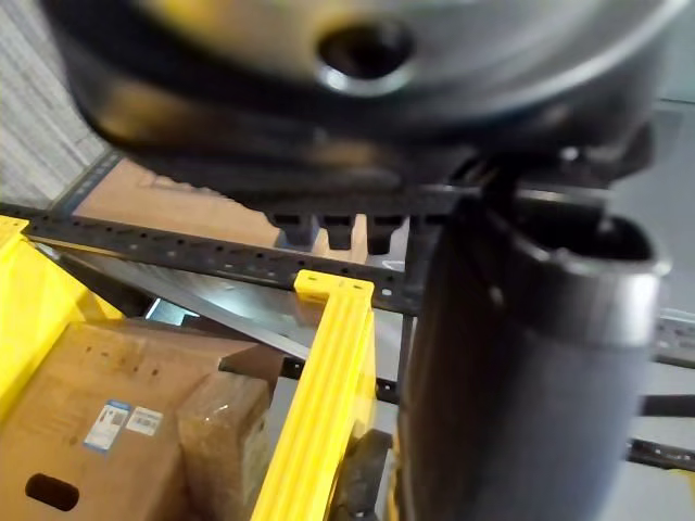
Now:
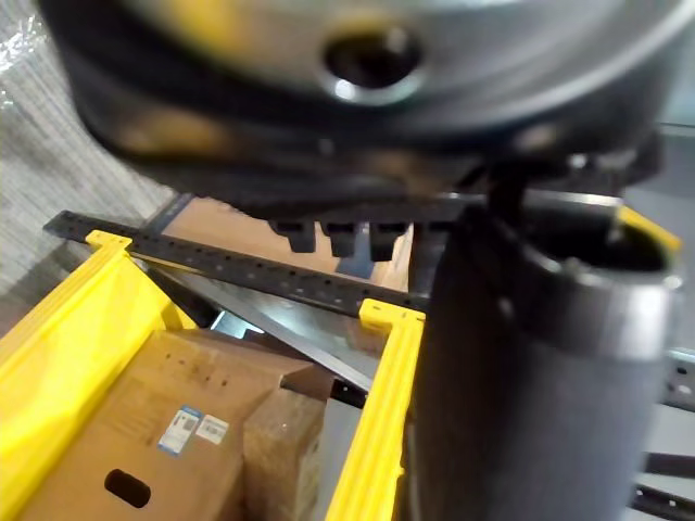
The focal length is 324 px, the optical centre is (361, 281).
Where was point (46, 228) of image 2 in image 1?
out of view
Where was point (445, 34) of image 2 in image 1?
moved
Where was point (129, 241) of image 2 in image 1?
[26, 223]
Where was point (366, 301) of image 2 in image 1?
[301, 272]
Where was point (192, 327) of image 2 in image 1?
[118, 316]
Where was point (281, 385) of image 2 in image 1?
[220, 368]
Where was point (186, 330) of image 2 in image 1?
[110, 320]
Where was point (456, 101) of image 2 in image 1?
moved
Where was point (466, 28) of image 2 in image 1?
moved
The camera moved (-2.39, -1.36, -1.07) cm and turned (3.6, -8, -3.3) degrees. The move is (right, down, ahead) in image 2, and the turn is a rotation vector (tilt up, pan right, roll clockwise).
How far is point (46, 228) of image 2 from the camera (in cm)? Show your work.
Match in image 1: out of view, so can't triangulate
Depth ≈ 61.9 cm
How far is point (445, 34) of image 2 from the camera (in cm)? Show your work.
Match in image 1: it moved, so can't triangulate
Depth ≈ 3.8 cm
